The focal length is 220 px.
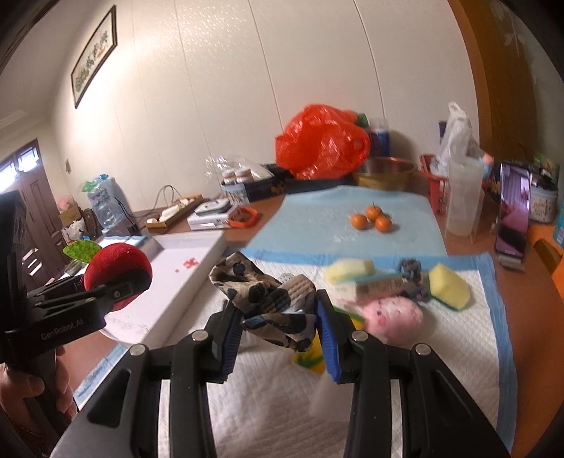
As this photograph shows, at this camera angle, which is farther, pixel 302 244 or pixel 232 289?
pixel 302 244

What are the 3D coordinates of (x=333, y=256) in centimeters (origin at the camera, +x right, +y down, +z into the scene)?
(9.3, 3.2, 37.2)

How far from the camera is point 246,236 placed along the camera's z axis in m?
0.508

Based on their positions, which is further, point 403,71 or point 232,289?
point 403,71

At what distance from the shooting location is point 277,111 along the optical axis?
74.3cm

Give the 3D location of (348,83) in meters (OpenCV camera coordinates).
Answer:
(0.238, -0.540, 0.589)

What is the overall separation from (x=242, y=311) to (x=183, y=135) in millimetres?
1126

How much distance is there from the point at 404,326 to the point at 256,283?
173mm

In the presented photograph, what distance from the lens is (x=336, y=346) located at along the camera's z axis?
0.071m

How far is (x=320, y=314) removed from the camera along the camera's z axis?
0.099 metres

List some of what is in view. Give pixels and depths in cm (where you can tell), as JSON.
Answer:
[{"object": "crumpled patterned cloth", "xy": [268, 296], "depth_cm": 10.7}, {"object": "blue mat", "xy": [317, 226], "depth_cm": 47.5}, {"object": "propped phone", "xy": [513, 218]}, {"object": "pink plush", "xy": [395, 314], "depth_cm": 19.5}, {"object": "clear jug", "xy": [462, 197]}]

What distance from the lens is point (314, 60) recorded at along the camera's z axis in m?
0.576

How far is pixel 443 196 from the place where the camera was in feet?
1.184

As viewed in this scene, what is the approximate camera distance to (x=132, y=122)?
3.332 feet

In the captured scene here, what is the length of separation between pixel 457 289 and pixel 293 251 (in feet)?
0.967

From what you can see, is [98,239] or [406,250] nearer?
[406,250]

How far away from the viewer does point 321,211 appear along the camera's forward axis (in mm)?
530

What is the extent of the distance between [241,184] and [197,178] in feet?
1.808
